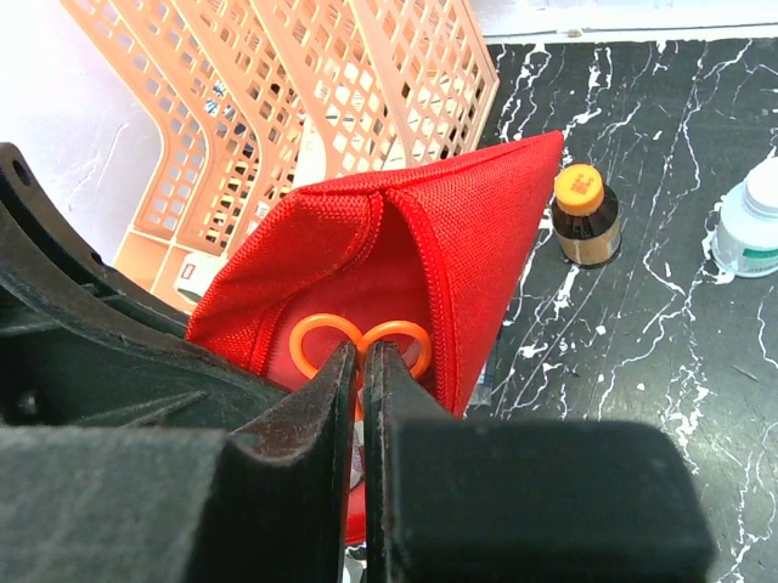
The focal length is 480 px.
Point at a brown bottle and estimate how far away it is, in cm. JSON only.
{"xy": [585, 207], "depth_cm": 29.8}
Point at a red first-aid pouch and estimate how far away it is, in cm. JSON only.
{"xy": [426, 245], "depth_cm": 12.6}
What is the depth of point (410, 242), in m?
0.137
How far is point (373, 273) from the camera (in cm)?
14.5
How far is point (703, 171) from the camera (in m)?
0.358
